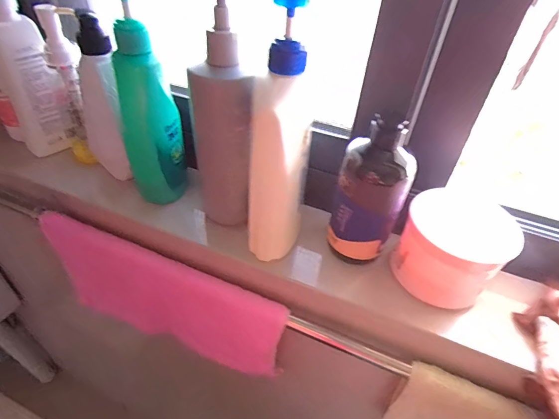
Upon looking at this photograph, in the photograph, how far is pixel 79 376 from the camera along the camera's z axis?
1.322 meters

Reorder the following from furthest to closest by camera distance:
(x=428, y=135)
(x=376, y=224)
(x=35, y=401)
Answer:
1. (x=35, y=401)
2. (x=428, y=135)
3. (x=376, y=224)

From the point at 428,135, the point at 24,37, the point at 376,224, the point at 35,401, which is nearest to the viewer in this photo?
the point at 376,224

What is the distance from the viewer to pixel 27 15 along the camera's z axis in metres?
0.448

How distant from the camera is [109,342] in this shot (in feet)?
4.478

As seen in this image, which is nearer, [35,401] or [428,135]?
[428,135]

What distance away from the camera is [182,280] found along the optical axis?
17.87 inches

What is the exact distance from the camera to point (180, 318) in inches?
20.27

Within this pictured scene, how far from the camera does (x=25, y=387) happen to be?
126.3 cm

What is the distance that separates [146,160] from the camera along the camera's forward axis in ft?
1.416

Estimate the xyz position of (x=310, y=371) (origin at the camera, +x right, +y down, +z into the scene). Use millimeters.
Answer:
(122, 648, 1368)

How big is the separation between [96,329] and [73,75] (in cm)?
120.6

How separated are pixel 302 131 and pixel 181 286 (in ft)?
0.912

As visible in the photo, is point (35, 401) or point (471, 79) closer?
point (471, 79)

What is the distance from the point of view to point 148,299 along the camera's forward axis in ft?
1.678

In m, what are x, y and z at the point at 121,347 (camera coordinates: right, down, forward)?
(-0.630, 0.548, 1.368)

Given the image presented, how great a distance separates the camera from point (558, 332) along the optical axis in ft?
1.071

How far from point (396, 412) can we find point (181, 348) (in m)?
1.216

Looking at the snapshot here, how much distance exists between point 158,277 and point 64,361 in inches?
46.81

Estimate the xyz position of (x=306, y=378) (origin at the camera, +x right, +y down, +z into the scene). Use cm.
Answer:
(10.6, 67.1, 136.4)

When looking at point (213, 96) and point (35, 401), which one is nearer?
point (213, 96)

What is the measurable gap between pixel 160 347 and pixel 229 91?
4.468 ft

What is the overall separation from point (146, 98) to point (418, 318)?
1.244ft
